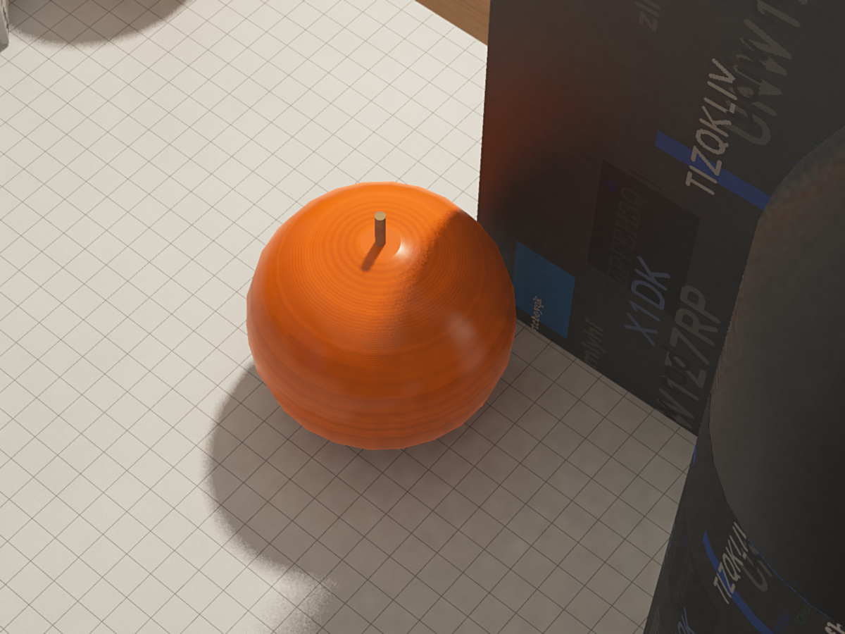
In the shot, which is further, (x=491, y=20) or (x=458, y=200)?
(x=458, y=200)

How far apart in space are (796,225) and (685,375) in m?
0.194

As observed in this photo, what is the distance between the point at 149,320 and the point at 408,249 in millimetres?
92

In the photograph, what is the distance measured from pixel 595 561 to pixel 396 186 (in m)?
0.101

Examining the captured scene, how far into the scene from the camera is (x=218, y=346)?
18.33 inches

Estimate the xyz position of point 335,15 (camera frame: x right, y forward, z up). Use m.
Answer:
(-0.025, 0.530, 0.088)

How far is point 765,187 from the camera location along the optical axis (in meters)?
0.368

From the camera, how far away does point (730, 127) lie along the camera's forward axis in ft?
1.187

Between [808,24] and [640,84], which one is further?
[640,84]

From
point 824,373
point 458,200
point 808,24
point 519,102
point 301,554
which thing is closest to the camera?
point 824,373

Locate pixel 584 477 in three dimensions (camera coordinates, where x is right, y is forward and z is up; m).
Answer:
(0.040, 0.446, -0.040)

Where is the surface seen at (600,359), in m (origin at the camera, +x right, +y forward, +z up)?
(0.045, 0.457, -0.011)

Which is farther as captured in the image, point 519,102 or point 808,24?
point 519,102

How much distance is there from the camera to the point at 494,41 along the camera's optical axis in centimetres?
39.4

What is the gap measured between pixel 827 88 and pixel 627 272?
0.096 m

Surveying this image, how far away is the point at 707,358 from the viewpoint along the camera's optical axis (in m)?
0.424

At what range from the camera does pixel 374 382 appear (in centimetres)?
40.7

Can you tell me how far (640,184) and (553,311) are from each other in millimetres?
68

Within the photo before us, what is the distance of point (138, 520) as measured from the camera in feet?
1.436

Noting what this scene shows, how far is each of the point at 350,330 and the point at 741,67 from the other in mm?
109

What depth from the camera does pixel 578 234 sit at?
42.4 centimetres

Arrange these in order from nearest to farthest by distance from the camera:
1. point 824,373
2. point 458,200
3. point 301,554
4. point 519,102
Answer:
point 824,373
point 519,102
point 301,554
point 458,200

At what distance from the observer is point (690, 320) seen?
1.372 feet
